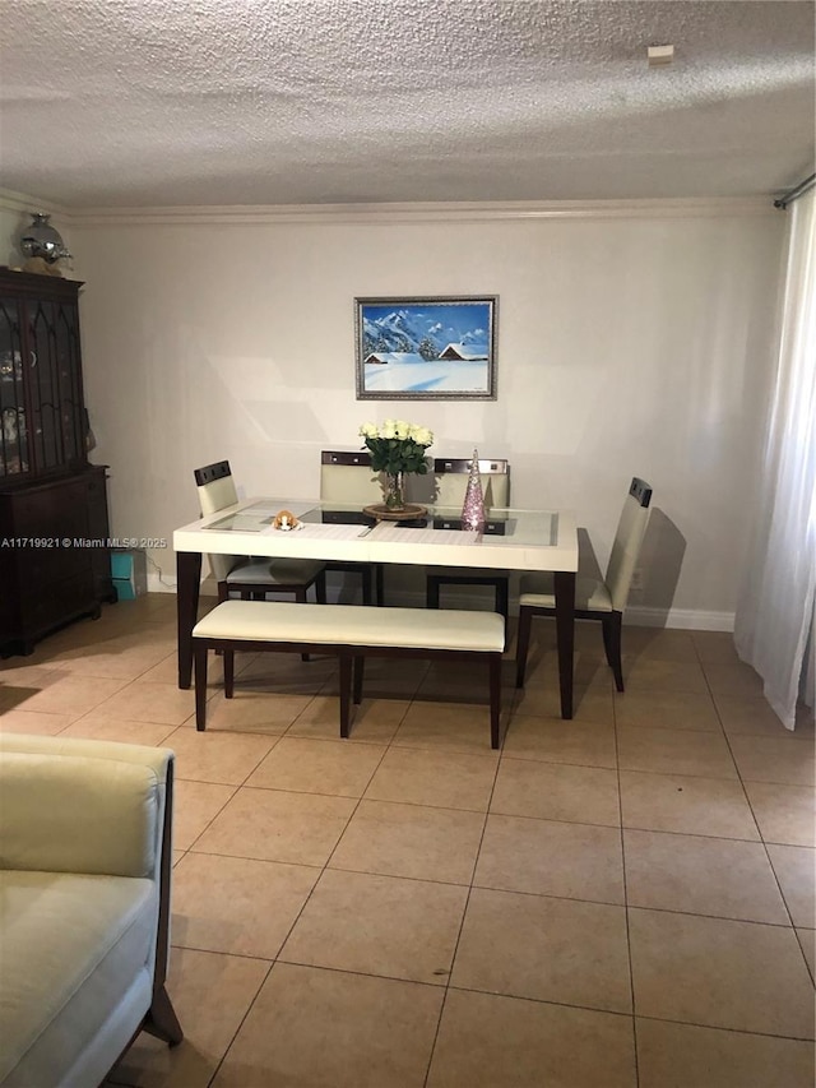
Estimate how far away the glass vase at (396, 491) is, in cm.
393.8
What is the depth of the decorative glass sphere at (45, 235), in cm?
452.7
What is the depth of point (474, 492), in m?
3.715
